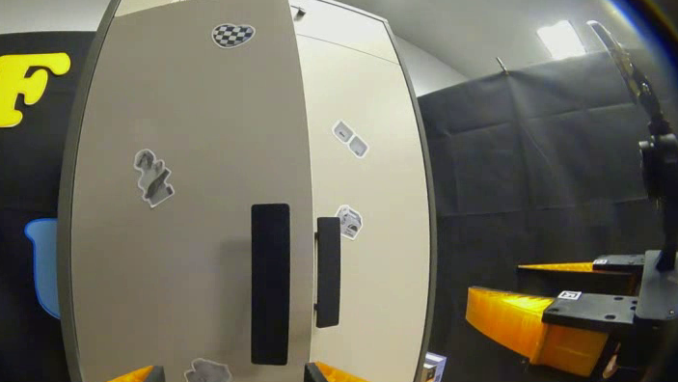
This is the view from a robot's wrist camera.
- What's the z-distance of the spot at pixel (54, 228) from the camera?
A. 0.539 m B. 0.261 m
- A
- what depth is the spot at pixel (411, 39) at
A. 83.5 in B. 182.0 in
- A
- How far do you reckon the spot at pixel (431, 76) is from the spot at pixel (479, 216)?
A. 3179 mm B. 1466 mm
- B
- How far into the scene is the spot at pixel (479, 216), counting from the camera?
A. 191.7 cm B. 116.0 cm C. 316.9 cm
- B
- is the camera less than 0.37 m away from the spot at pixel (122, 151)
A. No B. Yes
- B
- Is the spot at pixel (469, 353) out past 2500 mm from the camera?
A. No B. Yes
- A
